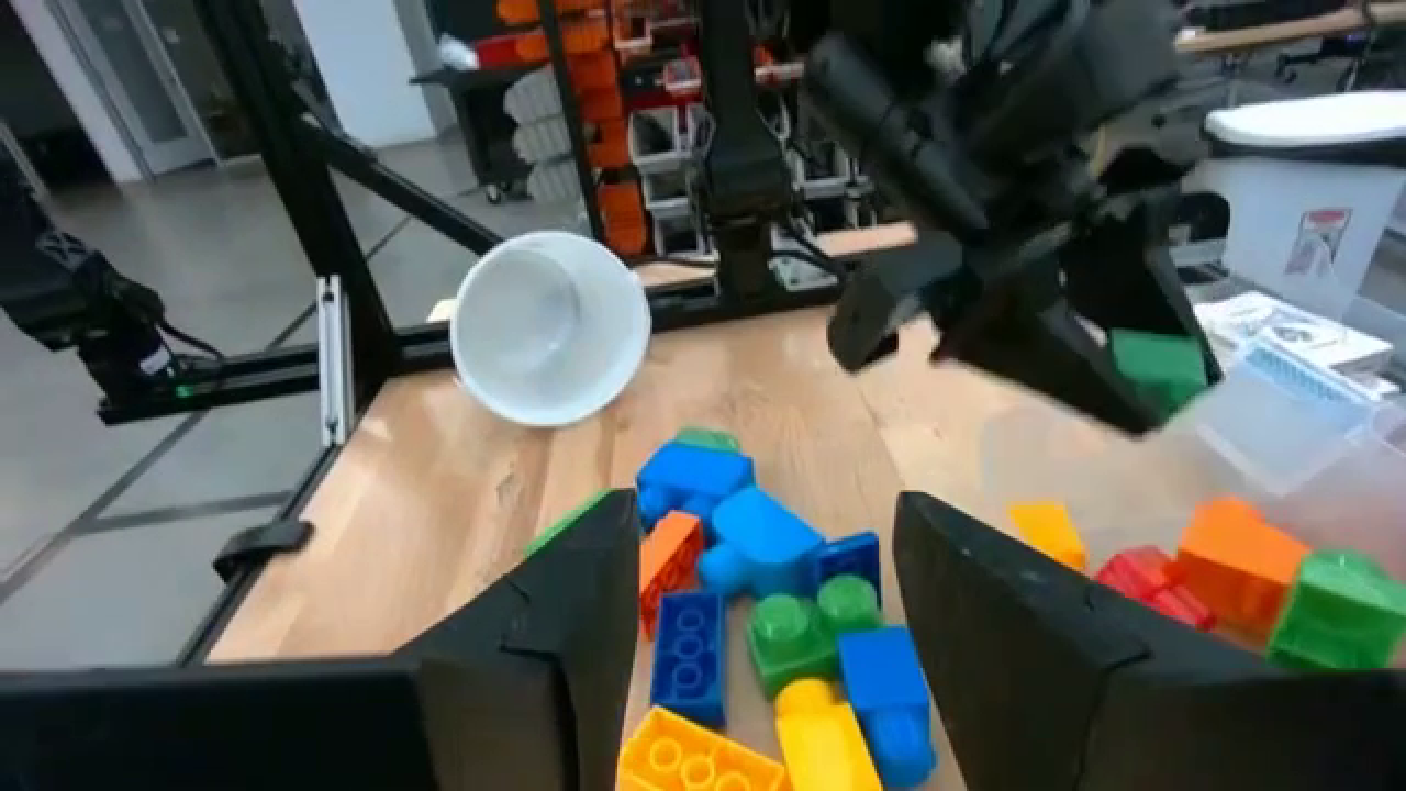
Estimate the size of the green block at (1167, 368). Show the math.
Actual size: about 3.0 cm
Edges: (1138, 332), (1192, 399)
Apparent size = sqrt((1192 - 1138)^2 + (399 - 332)^2) = 86 px
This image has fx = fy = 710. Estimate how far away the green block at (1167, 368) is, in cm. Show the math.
Distance = focal length * actual size / apparent size = 710 * 3.0 / 86 = 24.8 cm
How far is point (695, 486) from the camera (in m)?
0.41
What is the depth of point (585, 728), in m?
0.07
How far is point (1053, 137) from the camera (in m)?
0.24
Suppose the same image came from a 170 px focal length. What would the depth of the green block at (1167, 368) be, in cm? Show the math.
Distance = focal length * actual size / apparent size = 170 * 3.0 / 86 = 5.9 cm
